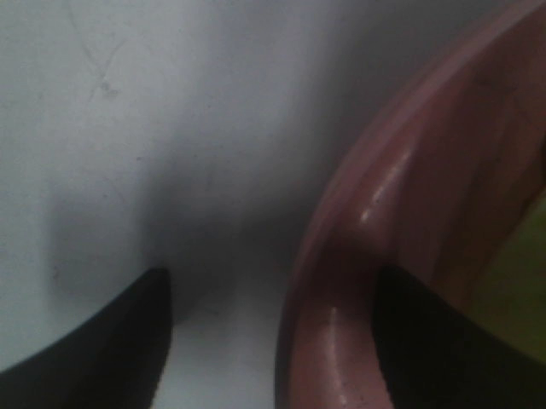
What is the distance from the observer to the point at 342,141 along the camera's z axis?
11.6cm

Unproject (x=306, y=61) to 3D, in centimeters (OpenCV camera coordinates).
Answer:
(0.9, -3.2, 11.0)

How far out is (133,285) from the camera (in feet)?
0.338

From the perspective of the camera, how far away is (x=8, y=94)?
10.7 centimetres

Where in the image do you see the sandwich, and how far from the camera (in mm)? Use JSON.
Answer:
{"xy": [522, 290], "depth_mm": 106}

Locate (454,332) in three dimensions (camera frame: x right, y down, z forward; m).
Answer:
(0.035, 0.028, 0.083)

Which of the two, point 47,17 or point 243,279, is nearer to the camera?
point 47,17

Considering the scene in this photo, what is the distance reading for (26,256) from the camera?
0.391 feet

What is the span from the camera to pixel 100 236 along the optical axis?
11.9 centimetres

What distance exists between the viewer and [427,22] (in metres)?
0.109

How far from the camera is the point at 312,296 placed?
0.376 feet

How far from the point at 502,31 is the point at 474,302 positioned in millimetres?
68

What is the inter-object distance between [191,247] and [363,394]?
6.7cm

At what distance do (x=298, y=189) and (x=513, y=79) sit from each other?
6.0cm

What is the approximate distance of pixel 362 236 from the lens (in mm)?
110
